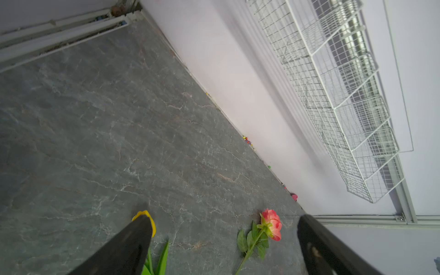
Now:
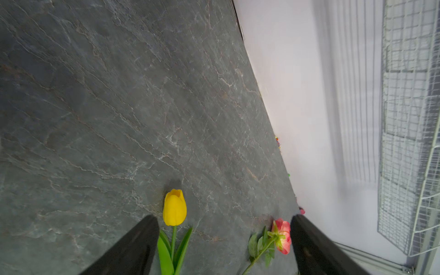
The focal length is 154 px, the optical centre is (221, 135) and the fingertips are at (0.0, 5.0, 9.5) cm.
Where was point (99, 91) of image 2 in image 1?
[51, 152]
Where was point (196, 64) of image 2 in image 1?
[141, 102]
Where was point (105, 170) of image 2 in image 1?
[70, 213]
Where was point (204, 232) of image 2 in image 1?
[184, 242]
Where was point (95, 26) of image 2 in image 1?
[38, 103]
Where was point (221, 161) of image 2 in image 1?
[187, 175]
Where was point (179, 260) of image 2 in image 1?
[159, 274]
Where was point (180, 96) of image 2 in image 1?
[131, 132]
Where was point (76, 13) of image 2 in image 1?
[19, 99]
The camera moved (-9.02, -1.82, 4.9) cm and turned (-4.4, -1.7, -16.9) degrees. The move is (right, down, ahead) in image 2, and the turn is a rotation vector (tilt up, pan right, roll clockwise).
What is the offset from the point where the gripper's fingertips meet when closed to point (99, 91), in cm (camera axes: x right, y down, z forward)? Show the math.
Match in image 1: (51, 152)
Lens distortion: small
With the camera's turn undone = (51, 152) rotated by (4.4, 1.7, 16.9) degrees = (64, 92)
Shift in x = 64 - 99 = -35 px
Pixels from centre = 64 - 221 = -157 px
Depth = (focal length * move right - pixels from centre * move ahead) / shift = (154 * (-9.02) - (-157) * 4.9) / (-35) = (-1389.08 - (-769.3)) / (-35) = -619.78 / (-35) = 17.7 cm
Right of the camera: about -14.1 cm
Down from the camera: about -4.8 cm
From the fingertips = (right, down, depth) - fingertips = (-14.1, -4.8, 17.7) - (0.0, 5.0, 9.5) = (-14.1, -9.8, 8.2) cm
Is that point where the fingertips would close? no
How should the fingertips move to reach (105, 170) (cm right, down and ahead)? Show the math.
Match in image 1: (70, 213)
Lens distortion: small
With the camera's turn undone = (70, 213) rotated by (4.4, 1.7, 16.9) degrees = (69, 153)
Shift in x = 69 - 105 = -36 px
Pixels from centre = 69 - 221 = -152 px
Depth = (focal length * move right - pixels from centre * move ahead) / shift = (154 * (-9.02) - (-152) * 4.9) / (-36) = (-1389.08 - (-744.8)) / (-36) = -644.28 / (-36) = 17.9 cm
Right of the camera: about -13.5 cm
Down from the camera: about 3.7 cm
From the fingertips = (right, down, depth) - fingertips = (-13.5, 3.7, 17.9) - (0.0, 5.0, 9.5) = (-13.5, -1.3, 8.4) cm
Is that point where the fingertips would close? no
